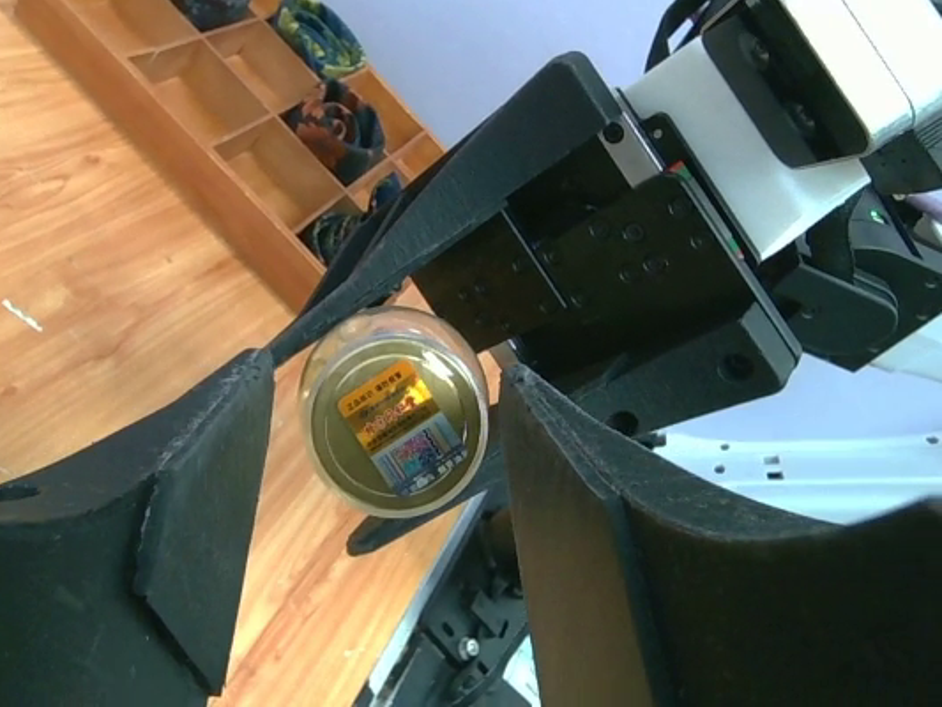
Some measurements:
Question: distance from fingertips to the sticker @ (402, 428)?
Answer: Approx. 1.2cm.

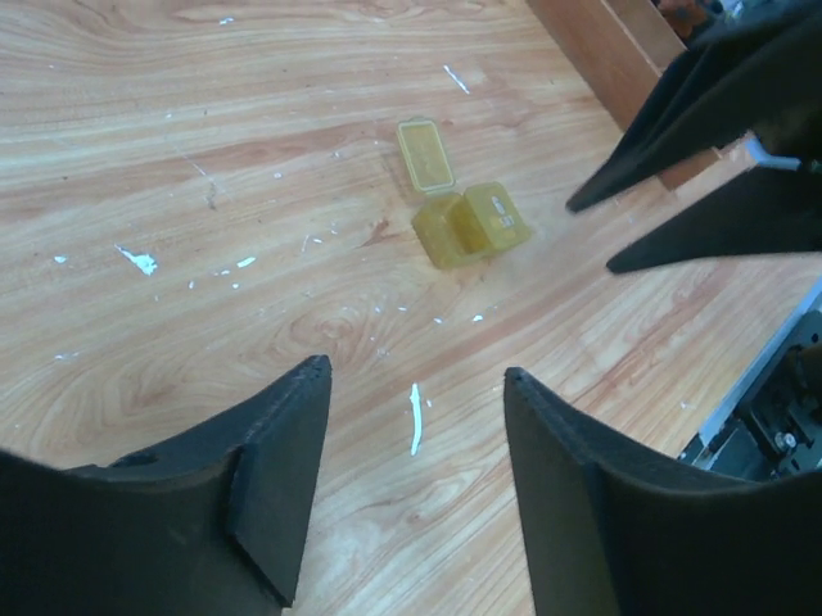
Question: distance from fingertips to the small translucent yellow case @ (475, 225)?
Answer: Approx. 15.1cm.

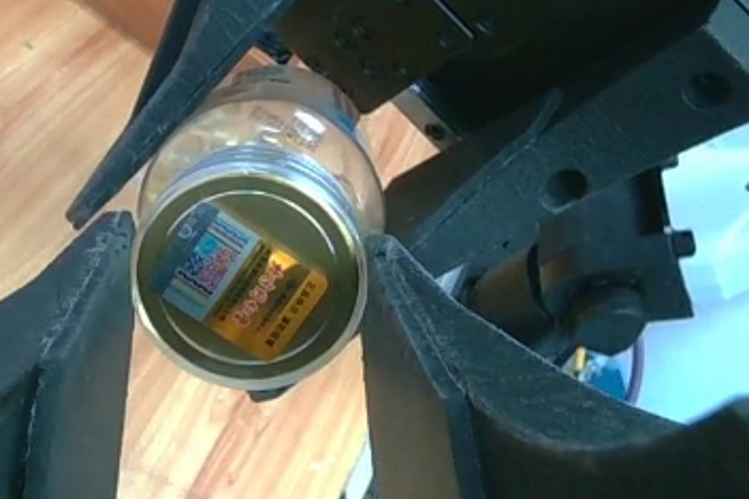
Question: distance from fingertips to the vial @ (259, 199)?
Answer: Approx. 1.9cm.

